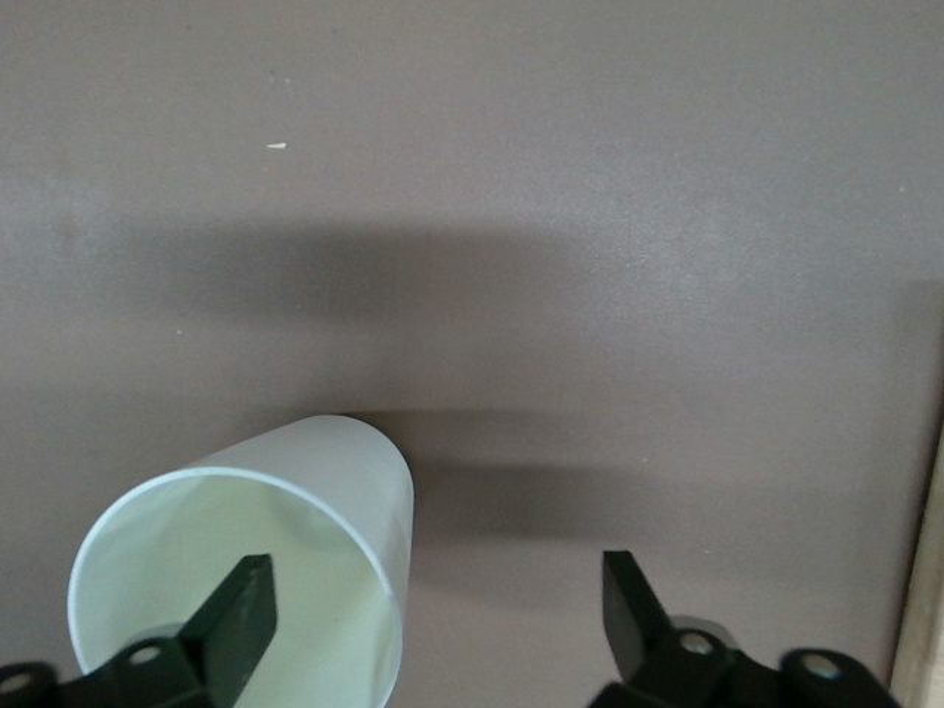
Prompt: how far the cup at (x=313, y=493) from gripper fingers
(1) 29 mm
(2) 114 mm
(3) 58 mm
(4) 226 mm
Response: (3) 58 mm

